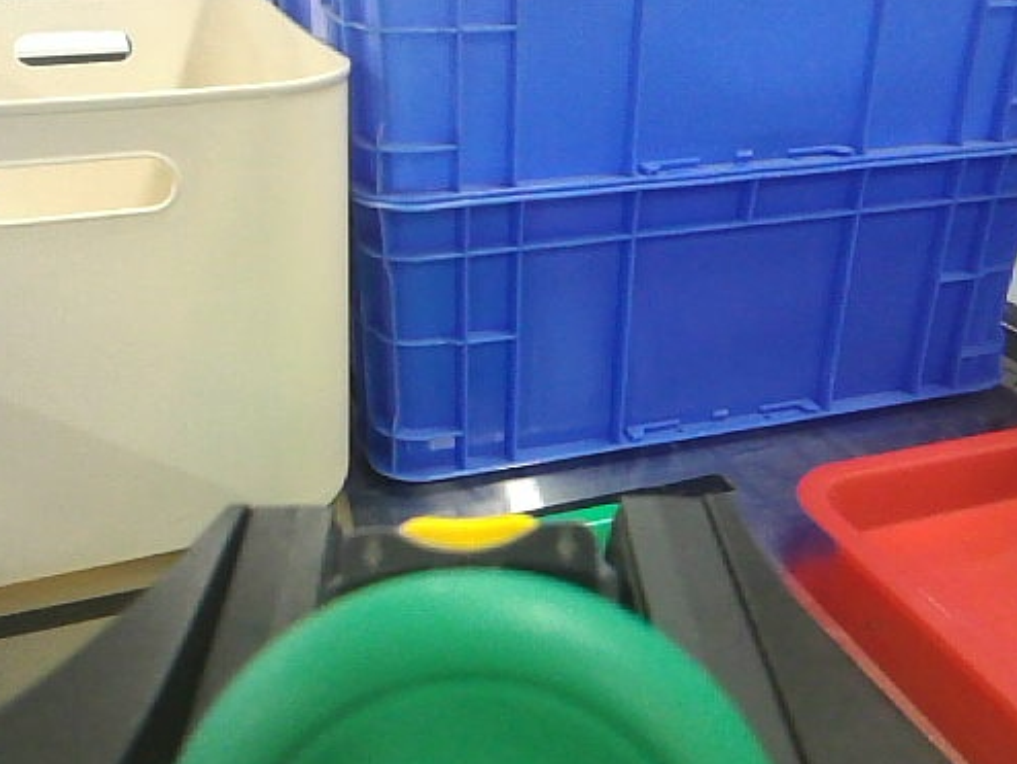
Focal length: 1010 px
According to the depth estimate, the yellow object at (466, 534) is 9.9 centimeters from the camera.
